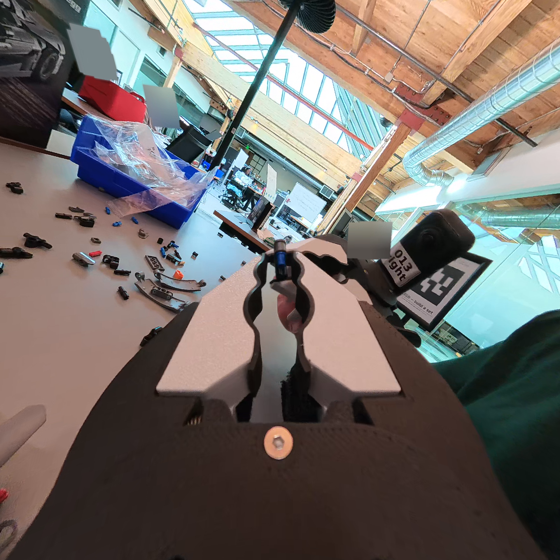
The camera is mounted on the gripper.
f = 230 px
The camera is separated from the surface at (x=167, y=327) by 8.3cm.
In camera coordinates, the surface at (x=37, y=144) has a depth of 42.9cm.
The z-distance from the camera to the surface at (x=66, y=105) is 169.9cm.
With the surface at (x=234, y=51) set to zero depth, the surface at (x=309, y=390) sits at -489.0cm.
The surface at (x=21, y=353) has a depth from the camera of 15.0cm.
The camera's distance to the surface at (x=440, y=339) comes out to 405.8cm.
